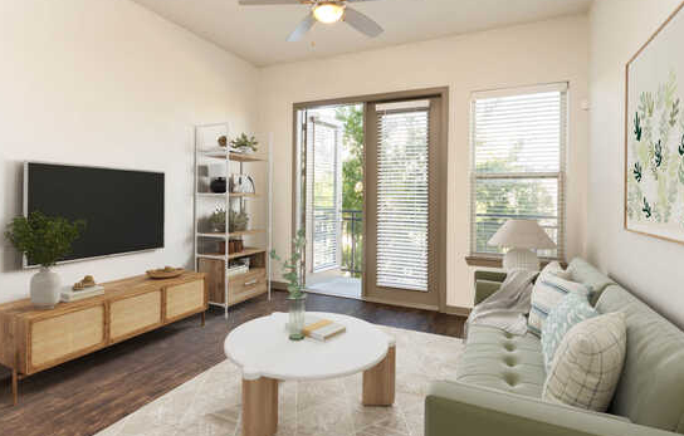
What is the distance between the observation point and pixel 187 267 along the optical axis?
401 centimetres

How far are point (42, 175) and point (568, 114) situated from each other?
4.34m

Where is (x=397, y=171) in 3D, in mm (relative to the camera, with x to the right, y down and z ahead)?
(629, -534, 4488)

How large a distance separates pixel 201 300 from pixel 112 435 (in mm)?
1666

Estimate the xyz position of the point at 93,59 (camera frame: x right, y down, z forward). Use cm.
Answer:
(-197, -125, 296)

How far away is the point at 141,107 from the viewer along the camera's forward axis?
3396mm

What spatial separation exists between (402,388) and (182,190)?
277cm

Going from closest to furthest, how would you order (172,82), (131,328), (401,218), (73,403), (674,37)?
(674,37), (73,403), (131,328), (172,82), (401,218)

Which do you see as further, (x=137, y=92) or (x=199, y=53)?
(x=199, y=53)

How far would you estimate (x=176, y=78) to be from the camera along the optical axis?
148 inches

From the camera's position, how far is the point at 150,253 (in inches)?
140

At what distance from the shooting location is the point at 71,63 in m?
2.80

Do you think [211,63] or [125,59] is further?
[211,63]

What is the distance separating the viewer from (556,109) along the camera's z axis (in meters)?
3.75

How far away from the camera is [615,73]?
2636 millimetres

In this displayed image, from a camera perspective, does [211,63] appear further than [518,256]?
Yes

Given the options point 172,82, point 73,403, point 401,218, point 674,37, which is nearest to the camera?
point 674,37

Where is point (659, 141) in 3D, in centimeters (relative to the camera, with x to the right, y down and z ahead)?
(139, -34, 179)

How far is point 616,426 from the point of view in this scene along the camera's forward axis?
1062 mm

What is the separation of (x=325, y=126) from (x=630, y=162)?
3709 mm

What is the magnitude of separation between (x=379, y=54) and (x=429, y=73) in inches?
25.1

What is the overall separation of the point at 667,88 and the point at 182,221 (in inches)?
148

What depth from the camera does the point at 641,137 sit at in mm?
2020
